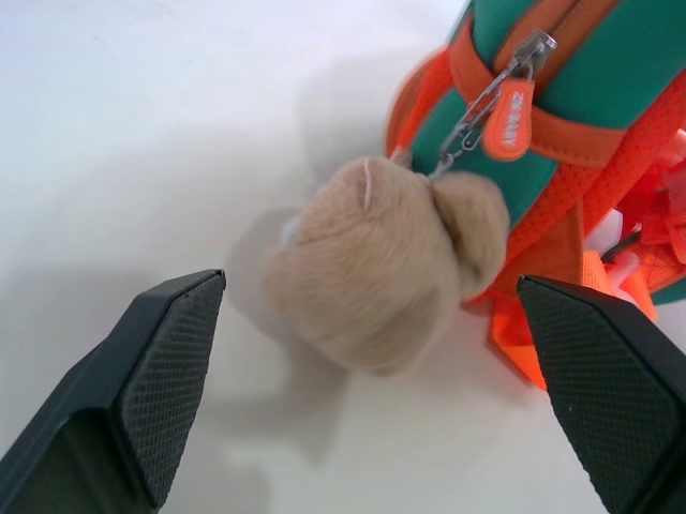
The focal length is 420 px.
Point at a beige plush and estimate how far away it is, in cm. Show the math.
Pixel: (374, 263)
Edges: (306, 341), (464, 172)
Apparent size = sqrt((464 - 306)^2 + (341 - 172)^2) = 231 px
Actual size: about 7.3 cm
Distance from the camera = focal length * actual size / apparent size = 420 * 7.3 / 231 = 13.3 cm
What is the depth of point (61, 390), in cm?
6.0
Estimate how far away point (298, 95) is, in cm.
22.7
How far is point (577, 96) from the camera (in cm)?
11.9
